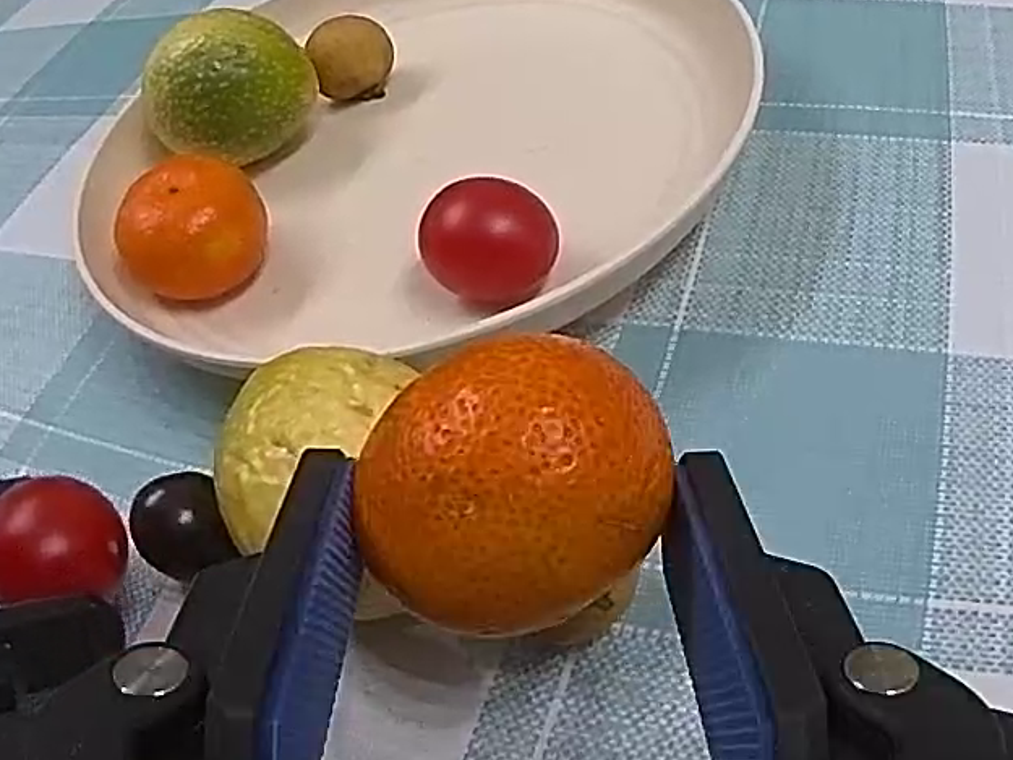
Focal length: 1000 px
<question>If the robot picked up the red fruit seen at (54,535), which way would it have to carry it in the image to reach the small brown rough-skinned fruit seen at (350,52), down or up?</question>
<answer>up</answer>
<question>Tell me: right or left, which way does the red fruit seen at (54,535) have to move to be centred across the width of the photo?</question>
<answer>right</answer>
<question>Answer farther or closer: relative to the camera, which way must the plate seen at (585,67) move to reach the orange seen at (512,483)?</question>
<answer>closer</answer>
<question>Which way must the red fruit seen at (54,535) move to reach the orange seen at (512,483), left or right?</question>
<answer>right</answer>
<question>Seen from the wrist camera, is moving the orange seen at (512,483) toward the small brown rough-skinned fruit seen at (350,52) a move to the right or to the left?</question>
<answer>left</answer>
